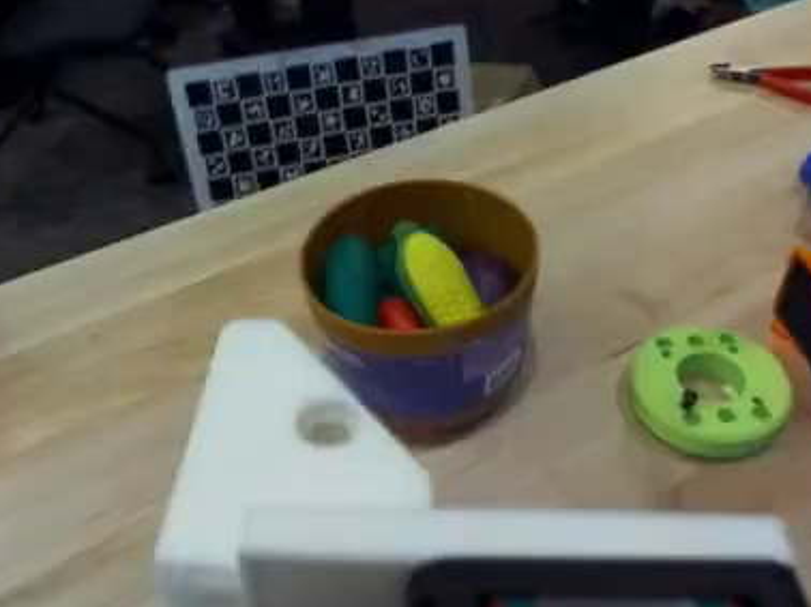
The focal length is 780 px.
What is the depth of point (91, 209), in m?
2.38
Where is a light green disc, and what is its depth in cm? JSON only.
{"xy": [709, 378], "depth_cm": 47.5}
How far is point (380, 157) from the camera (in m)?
0.71
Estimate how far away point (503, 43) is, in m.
2.96
